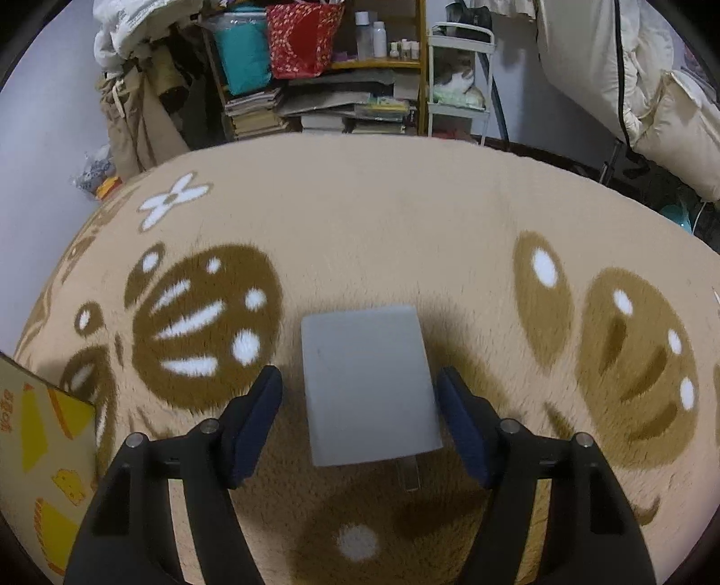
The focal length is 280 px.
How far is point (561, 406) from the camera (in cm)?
10.6
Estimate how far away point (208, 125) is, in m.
0.81
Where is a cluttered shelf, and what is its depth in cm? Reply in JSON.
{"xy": [324, 90], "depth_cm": 73.6}
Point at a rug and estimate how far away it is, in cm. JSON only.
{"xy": [360, 216], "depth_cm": 18.6}
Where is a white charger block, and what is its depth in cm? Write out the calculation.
Pixel: (367, 383)
Edge pixels: (304, 391), (431, 378)
Apparent size = √((431 - 304)² + (391 - 378)²) = 128 px
True size ≈ 4.8 cm
Depth = focal length · true size / apparent size = 280 · 4.8 / 128 = 10.5 cm
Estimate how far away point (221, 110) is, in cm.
74.3
